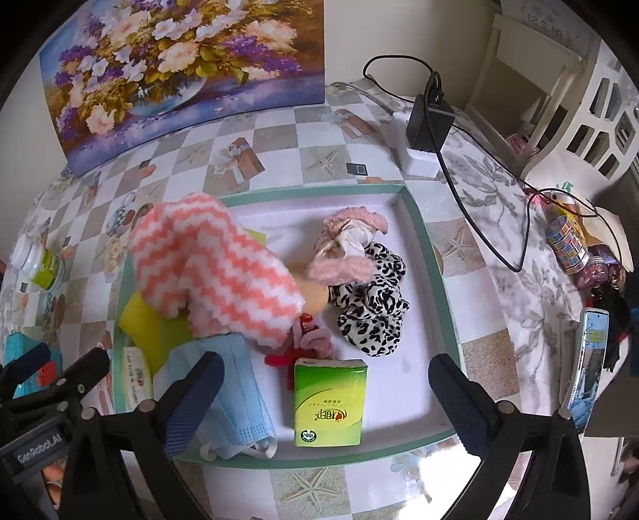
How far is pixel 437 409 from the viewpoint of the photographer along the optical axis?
0.565 ft

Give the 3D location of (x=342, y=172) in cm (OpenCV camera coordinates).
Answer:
(2.1, -12.9, 26.8)

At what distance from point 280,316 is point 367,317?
0.205ft

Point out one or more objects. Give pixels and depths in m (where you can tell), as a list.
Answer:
- pink fluffy scrunchie [347, 244]: 0.164 m
- leopard scrunchie [371, 303]: 0.167 m
- pink-and-white zigzag cloth [215, 272]: 0.158 m
- blue face mask [236, 400]: 0.143 m
- shallow teal-rimmed box [427, 259]: 0.205 m
- phone [587, 360]

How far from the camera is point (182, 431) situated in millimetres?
63

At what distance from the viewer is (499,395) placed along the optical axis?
0.564ft

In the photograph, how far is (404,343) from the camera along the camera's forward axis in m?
0.195

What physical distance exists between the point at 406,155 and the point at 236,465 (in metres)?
0.356

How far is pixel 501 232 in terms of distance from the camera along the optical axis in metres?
0.249

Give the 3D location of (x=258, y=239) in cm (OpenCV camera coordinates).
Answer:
(-5.9, -3.8, 21.4)

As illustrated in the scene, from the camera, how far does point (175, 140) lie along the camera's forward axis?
1.016 feet

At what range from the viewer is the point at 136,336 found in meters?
0.161

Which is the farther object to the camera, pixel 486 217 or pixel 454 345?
pixel 486 217

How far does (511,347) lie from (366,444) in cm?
16.2

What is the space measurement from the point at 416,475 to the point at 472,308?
165 millimetres

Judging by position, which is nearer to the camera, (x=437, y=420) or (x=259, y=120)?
(x=437, y=420)

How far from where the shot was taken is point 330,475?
15.4cm

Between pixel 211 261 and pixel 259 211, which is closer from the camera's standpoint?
pixel 211 261
